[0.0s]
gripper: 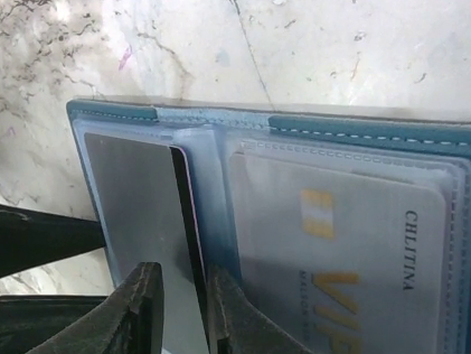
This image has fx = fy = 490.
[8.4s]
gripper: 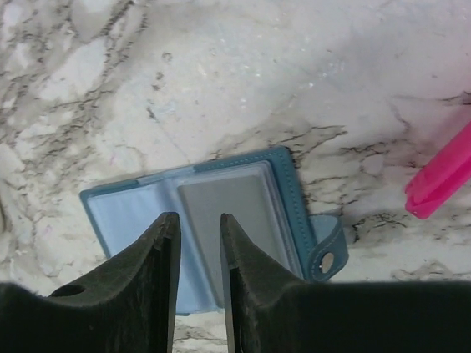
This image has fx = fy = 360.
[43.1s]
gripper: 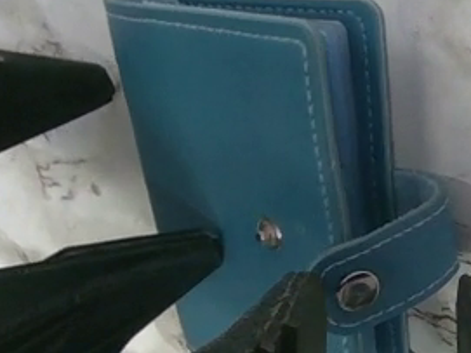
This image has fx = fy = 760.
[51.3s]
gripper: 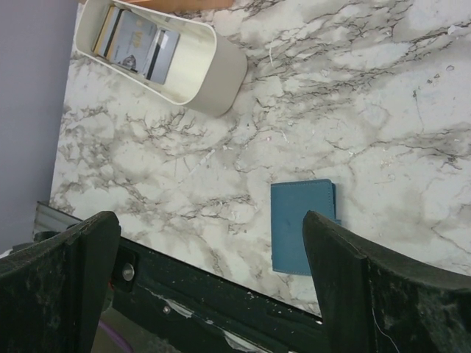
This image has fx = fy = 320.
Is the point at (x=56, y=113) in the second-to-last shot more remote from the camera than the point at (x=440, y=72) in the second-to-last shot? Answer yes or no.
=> Yes.
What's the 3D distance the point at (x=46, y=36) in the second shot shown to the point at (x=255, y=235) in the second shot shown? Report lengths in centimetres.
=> 18.4 centimeters.
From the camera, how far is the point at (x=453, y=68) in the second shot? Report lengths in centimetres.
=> 14.7 centimeters.
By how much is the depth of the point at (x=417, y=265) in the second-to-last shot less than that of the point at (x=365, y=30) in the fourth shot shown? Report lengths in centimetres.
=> 19.7 centimeters.
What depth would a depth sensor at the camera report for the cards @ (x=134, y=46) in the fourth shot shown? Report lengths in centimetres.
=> 54.0 centimeters.
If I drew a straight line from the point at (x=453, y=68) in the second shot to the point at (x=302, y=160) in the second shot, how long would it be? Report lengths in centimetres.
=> 7.3 centimeters.
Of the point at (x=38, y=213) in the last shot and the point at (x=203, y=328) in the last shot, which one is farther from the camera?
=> The point at (x=38, y=213) in the last shot.
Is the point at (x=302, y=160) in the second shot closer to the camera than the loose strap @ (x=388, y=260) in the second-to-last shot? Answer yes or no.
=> No.
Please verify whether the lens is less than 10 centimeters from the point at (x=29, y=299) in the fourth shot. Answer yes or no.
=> Yes.
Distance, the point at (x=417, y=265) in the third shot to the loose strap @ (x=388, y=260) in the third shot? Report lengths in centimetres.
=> 0.8 centimeters.
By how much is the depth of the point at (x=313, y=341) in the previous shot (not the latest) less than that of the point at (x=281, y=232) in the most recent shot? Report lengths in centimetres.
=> 24.0 centimeters.
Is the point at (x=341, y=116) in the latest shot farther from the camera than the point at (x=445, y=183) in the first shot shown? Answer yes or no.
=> Yes.
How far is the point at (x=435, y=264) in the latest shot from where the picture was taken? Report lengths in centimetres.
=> 30.1 centimeters.
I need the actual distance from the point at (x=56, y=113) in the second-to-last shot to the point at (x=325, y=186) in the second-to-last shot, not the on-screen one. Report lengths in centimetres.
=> 9.2 centimeters.
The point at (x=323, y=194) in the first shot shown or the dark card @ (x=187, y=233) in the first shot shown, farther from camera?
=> The dark card @ (x=187, y=233) in the first shot shown.
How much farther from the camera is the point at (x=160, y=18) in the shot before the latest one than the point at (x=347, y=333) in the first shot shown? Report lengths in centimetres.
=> 5.2 centimeters.
